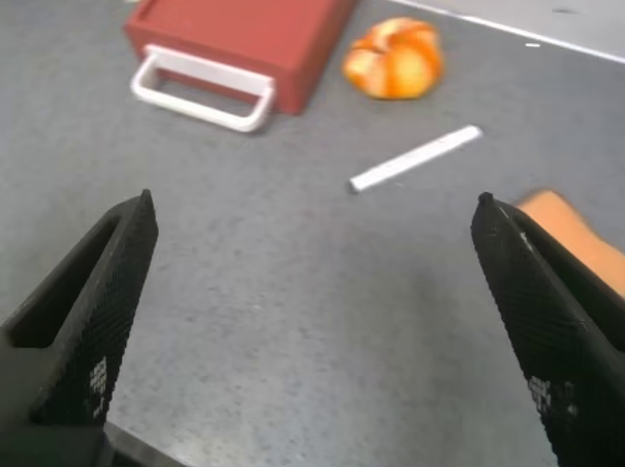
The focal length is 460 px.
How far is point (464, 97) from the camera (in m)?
0.494
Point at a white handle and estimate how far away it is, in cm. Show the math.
Position in the image: (165, 58)
Opposite edges: (194, 117), (211, 60)
Apparent size = sqrt((211 - 194)^2 + (117 - 60)^2) = 59 px
Actual size: about 6.2 cm
Depth = focal length * actual size / apparent size = 460 * 6.2 / 59 = 48.3 cm
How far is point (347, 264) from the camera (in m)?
0.433
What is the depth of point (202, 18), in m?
0.471
